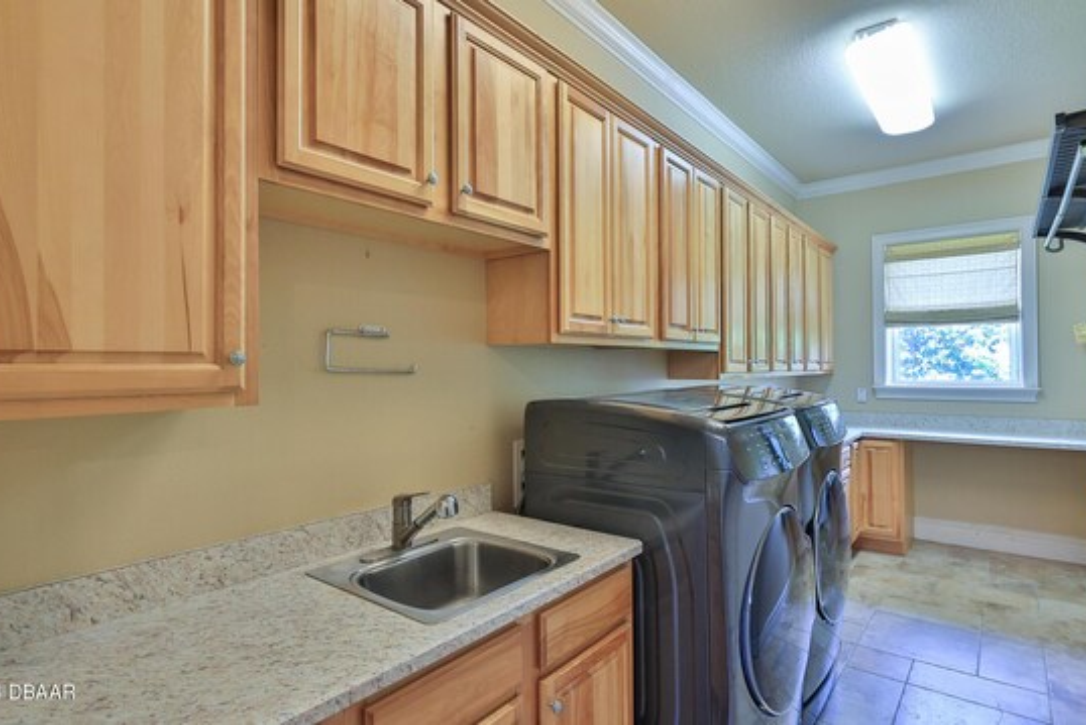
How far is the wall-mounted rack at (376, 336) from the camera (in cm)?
157.8
